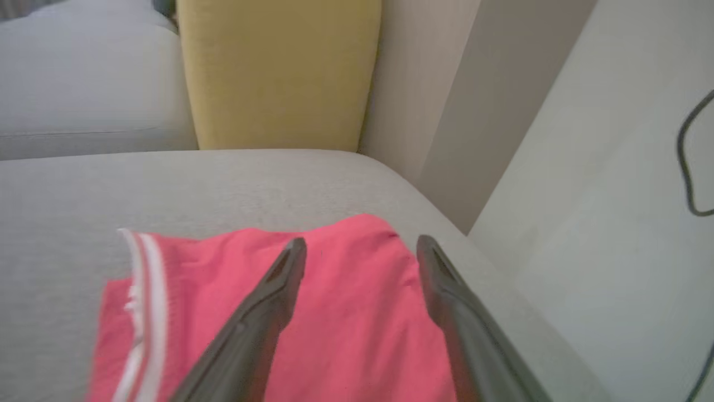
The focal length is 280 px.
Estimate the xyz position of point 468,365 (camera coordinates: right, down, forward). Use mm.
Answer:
(26, 33, 63)

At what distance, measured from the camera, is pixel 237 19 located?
36.4 centimetres

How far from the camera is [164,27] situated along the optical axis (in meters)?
1.130

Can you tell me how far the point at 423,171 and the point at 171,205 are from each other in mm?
373

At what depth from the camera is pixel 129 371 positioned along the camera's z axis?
4.61 inches

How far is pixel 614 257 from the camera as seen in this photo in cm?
44.6

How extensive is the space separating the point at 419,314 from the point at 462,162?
0.401 meters

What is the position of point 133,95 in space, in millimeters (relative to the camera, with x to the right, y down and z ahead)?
(-423, -241, 501)

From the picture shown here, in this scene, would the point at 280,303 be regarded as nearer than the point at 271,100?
Yes

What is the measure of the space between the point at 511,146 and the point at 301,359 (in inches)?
23.00

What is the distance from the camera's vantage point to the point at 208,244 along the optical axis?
0.195 meters

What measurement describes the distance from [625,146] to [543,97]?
163mm

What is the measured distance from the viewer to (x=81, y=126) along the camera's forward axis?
40.6 cm

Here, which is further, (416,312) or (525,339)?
(525,339)

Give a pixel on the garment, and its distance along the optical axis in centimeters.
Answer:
[345, 330], 15.7 centimeters

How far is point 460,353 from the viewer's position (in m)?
0.068

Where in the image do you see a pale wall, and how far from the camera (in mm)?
[602, 167], 444 mm

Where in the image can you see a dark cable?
(683, 162)

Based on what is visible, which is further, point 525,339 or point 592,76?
point 592,76

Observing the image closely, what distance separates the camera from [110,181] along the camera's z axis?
255 mm
